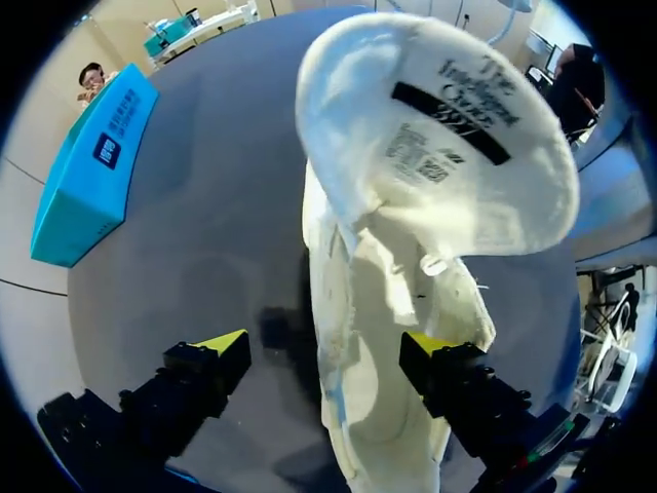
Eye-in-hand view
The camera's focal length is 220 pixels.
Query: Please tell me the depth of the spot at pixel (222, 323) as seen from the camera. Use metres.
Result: ~0.183 metres.
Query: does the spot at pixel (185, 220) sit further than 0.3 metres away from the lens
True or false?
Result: False.
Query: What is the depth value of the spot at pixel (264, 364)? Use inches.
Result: ~6.8 inches.
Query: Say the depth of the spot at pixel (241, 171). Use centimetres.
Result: ~21.7 centimetres.
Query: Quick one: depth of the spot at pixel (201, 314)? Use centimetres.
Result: ~18.6 centimetres.
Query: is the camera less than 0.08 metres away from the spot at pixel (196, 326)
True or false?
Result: False.
